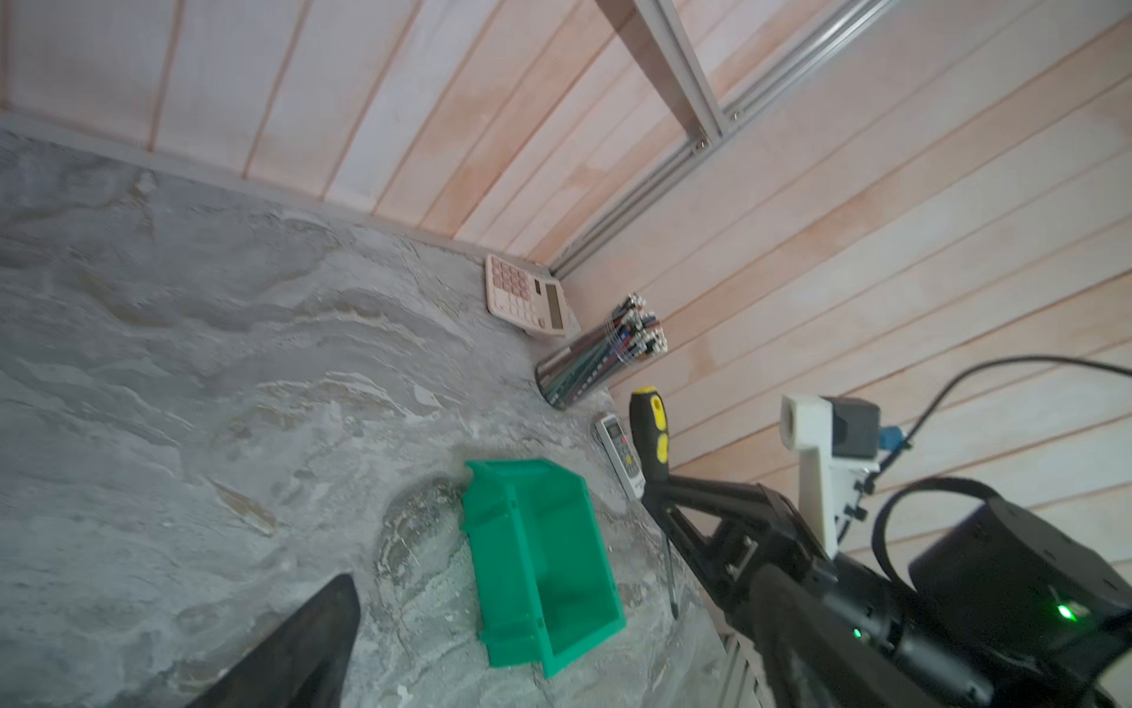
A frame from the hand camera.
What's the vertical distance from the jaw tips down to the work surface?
27.2cm
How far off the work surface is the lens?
34.4cm
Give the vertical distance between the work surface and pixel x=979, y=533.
35.9cm
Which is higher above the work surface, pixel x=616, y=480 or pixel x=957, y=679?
Pixel x=957, y=679
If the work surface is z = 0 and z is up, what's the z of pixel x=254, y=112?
5.1cm
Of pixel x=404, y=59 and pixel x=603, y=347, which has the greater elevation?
Pixel x=404, y=59
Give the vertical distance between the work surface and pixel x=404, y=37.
18.1cm
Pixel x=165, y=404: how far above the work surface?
0.0cm
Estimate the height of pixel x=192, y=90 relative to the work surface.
4.8cm
